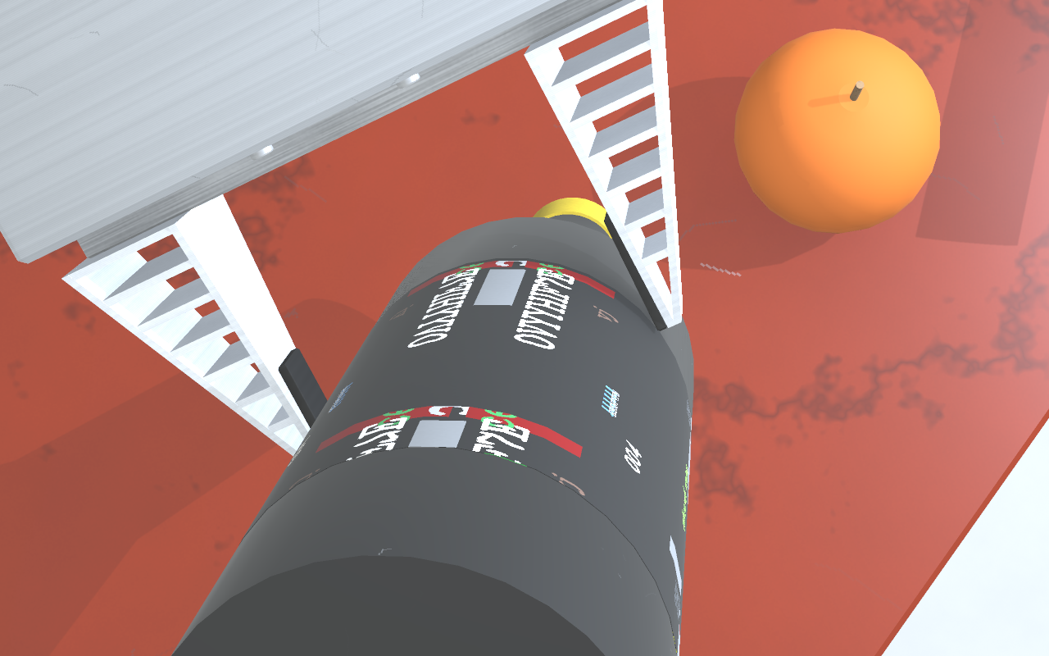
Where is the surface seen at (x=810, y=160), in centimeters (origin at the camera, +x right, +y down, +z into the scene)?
(8.8, -5.1, 55.5)

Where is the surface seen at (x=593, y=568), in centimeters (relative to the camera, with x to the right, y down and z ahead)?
(1.0, 3.5, 26.3)

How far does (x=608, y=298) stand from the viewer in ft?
1.235

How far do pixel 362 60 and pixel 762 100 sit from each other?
235 millimetres

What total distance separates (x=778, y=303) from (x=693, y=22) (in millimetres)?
103

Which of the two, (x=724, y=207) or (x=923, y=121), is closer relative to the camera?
(x=923, y=121)

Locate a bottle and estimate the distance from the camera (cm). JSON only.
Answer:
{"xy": [483, 469], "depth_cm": 27.5}

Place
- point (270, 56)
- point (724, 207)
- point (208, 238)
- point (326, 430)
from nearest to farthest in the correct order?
1. point (326, 430)
2. point (270, 56)
3. point (208, 238)
4. point (724, 207)

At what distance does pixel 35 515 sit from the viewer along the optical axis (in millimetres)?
579

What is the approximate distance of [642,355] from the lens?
0.362 metres

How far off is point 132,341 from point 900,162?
0.253 m

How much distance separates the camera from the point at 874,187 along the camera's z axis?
0.557 metres

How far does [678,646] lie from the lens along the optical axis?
0.292 metres

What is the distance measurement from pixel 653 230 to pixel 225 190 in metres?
0.246

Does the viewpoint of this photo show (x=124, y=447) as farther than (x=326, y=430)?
Yes

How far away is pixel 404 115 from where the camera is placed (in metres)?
0.614

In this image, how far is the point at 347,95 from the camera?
0.358 m

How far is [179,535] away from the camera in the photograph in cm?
57.8
